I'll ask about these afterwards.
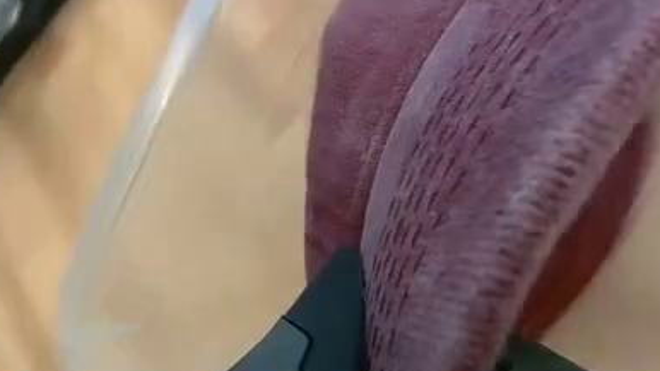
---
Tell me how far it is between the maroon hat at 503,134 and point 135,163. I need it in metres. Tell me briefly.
It comes to 0.326 m.

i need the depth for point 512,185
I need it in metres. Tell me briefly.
I'd estimate 0.067 m.

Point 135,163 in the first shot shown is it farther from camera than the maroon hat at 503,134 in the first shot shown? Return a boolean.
True

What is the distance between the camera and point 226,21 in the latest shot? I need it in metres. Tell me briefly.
0.353 m, roughly.

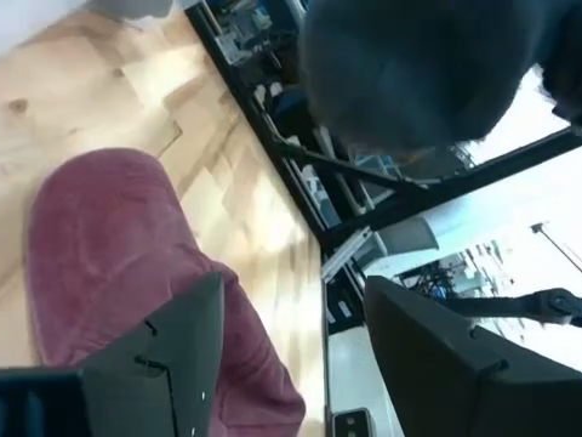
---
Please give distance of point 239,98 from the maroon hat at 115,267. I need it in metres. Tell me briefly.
approx 0.722 m

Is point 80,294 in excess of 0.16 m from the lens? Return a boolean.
True

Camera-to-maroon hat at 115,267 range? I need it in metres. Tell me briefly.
About 0.240 m.

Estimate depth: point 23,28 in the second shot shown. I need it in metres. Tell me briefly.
I'd say 0.286 m.

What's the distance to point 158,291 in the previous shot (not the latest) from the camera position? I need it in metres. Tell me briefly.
Its depth is about 0.338 m.

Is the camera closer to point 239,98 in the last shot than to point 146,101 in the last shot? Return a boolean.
False

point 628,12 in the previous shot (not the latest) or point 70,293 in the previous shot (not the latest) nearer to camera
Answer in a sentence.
It looks like point 628,12 in the previous shot (not the latest) is nearer.

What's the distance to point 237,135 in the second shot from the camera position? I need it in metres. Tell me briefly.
Looks like 0.774 m.

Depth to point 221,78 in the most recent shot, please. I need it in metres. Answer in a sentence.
The camera is 0.854 m from point 221,78 in the most recent shot.

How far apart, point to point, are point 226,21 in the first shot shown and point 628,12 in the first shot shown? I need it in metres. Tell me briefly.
Around 0.314 m, point to point.

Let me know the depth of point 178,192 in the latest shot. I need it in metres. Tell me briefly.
Maybe 0.438 m.

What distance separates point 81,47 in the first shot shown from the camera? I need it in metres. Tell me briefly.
0.400 m, roughly.

